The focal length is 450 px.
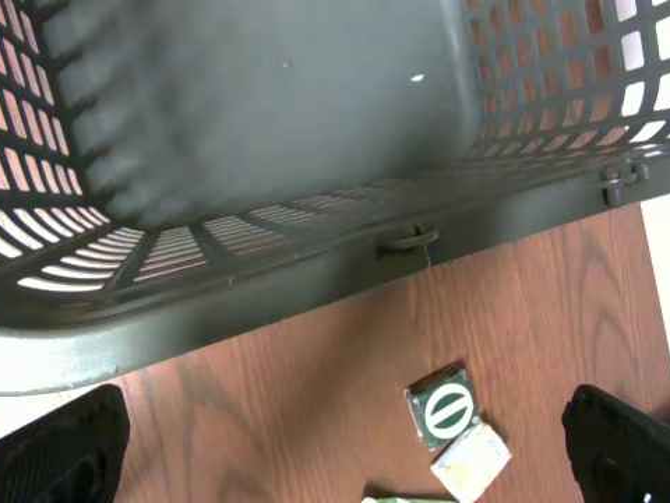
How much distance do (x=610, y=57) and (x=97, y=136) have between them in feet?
1.215

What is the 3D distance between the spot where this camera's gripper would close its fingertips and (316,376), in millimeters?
362

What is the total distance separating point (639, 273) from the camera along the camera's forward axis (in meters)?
0.599

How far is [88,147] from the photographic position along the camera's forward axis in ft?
1.115

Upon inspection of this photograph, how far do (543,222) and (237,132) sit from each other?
0.272m

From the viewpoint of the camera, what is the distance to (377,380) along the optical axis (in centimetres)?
46.8

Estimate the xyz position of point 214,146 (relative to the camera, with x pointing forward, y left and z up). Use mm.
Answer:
(369, 98, 85)

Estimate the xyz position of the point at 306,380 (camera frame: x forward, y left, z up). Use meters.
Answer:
(0.442, 0.028, -0.126)

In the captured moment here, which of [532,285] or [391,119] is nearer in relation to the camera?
[391,119]

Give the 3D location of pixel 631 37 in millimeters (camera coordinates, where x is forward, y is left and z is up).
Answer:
(290, -193, 140)

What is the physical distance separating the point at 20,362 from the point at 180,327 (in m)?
0.040

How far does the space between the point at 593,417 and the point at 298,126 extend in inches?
13.72

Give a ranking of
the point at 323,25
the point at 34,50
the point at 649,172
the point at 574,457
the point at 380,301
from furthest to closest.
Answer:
the point at 380,301 > the point at 323,25 > the point at 34,50 > the point at 649,172 > the point at 574,457

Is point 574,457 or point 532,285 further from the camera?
point 532,285

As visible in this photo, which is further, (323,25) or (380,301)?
(380,301)

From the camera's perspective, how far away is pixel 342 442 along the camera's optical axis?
456mm

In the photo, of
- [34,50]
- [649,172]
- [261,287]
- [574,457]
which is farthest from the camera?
[34,50]

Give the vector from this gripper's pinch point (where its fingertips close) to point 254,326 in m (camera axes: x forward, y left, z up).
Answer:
(0.044, 0.025, 0.011)

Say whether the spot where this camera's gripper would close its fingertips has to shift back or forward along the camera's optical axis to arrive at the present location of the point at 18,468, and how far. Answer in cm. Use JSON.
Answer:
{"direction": "back", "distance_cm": 2.5}

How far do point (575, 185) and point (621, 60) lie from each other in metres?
0.183

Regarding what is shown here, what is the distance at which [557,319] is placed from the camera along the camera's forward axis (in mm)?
549

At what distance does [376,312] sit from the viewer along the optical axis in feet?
1.527

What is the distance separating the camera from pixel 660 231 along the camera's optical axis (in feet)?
1.954

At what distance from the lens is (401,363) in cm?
47.6

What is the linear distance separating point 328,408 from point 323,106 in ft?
0.944

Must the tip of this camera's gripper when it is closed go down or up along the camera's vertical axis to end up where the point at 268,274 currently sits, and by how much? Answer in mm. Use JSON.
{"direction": "up", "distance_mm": 27}

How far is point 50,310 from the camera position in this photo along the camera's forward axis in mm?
134
